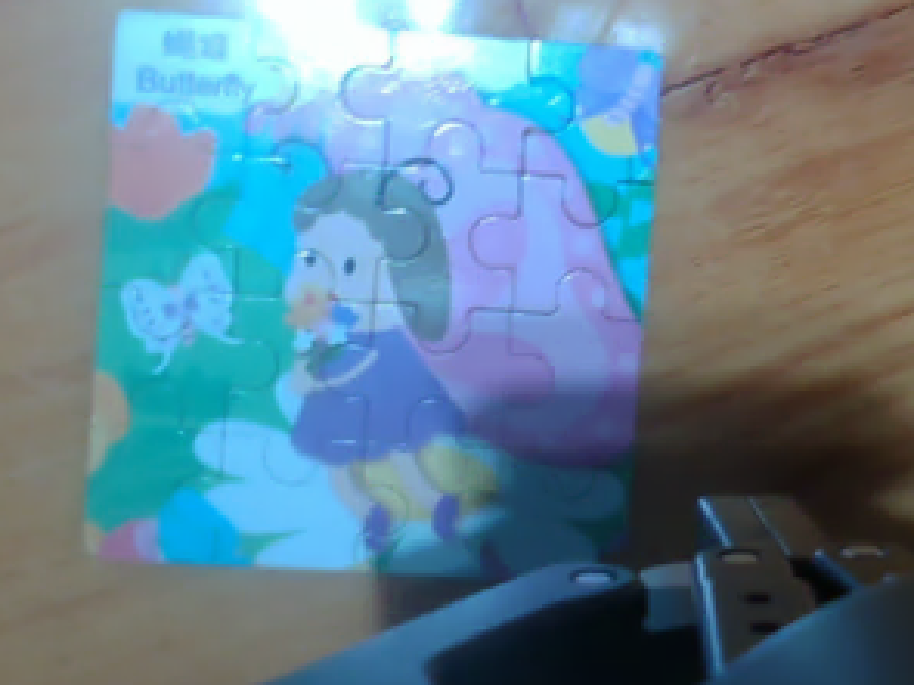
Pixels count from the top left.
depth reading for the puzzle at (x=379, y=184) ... 312 mm
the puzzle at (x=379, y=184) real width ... 119 mm
